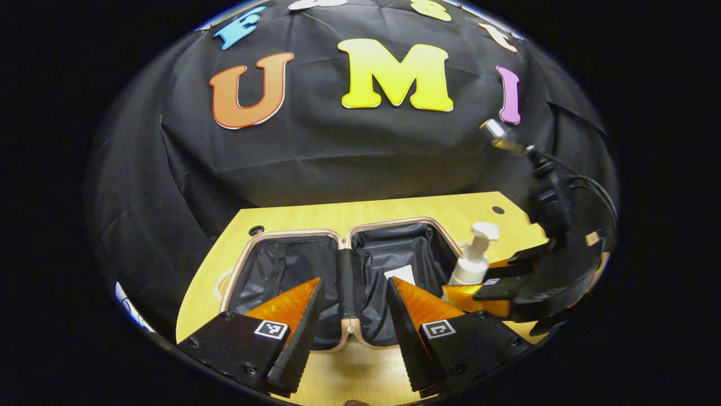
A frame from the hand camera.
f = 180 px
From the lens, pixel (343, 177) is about 58 cm away.
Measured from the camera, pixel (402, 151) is 53 cm away.
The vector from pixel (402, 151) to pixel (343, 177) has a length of 21 cm.
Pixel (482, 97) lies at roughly 40 cm from the camera.
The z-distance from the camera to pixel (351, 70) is 37 cm.
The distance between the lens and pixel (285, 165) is 53 cm.
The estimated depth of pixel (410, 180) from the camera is 60 cm.
